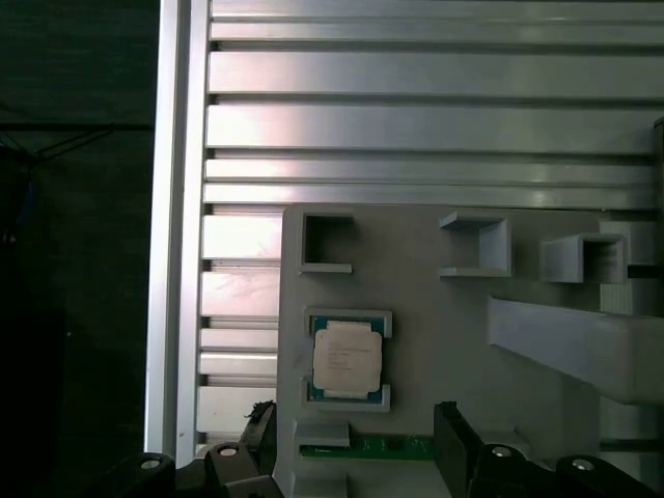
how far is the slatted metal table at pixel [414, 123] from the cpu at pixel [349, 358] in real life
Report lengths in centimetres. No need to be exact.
That's roughly 17cm.
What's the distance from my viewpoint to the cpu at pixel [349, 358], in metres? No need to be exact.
0.26m or so.
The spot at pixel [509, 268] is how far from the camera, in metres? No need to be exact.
I'd say 0.24m.
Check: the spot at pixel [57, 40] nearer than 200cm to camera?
yes
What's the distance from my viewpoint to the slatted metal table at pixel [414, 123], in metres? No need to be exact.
Around 0.29m.
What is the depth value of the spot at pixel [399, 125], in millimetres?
The depth is 292mm.
